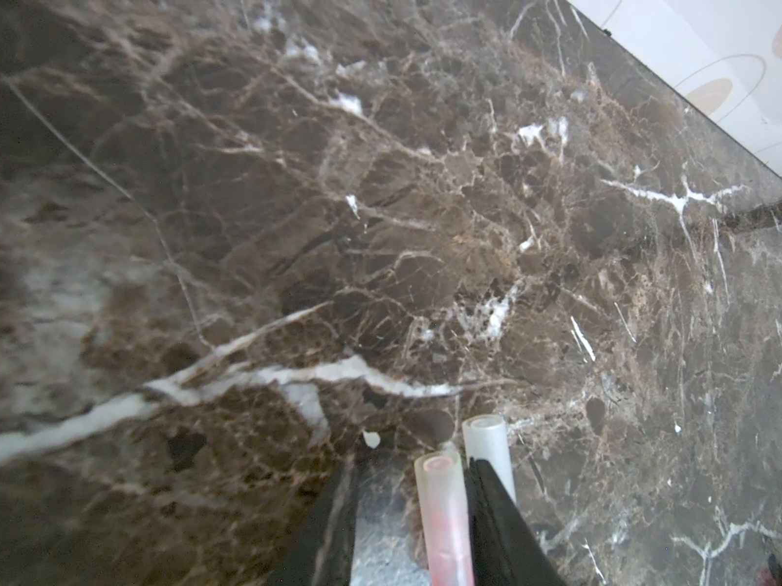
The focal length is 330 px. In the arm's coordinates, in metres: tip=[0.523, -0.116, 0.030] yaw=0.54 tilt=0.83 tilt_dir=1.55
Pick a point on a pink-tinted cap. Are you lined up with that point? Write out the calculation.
Pink-tinted cap: at (442, 513)
Spot straight below the gripper: (391, 466)
Gap right in the image: about 0.014 m
Gap up in the image: about -0.013 m
Image right, in the arm's axes = (cos(yaw), sin(yaw)) = (cos(0.54), sin(0.54)) = (0.858, 0.514)
Image up, in the arm's axes = (-sin(yaw), cos(yaw)) = (-0.514, 0.858)
Move = gap right * image right + gap up * image up = 0.014 * (0.858, 0.514) + (-0.013) * (-0.514, 0.858) = (0.019, -0.004) m
New position = tip + move = (0.523, -0.116) + (0.019, -0.004) = (0.542, -0.120) m
Length of the move = sqrt(0.019^2 + (-0.004)^2) = 0.019 m
Lined up (within 0.02 m)? 0.019 < 0.02, so yes
